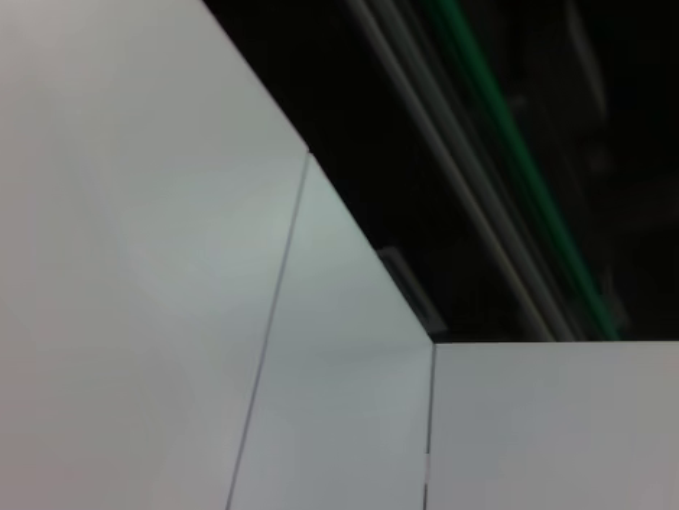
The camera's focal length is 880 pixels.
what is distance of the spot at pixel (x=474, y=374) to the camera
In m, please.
Approximately 1.218 metres.
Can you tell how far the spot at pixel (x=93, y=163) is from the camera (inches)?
25.9 inches, roughly.
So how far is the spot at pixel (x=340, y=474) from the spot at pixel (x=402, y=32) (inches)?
It's about 53.5 inches.
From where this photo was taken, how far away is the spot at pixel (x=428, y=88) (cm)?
It's 215.8 centimetres away.
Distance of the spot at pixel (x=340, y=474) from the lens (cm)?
About 92.9 centimetres.
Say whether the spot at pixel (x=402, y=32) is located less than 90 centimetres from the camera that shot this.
no
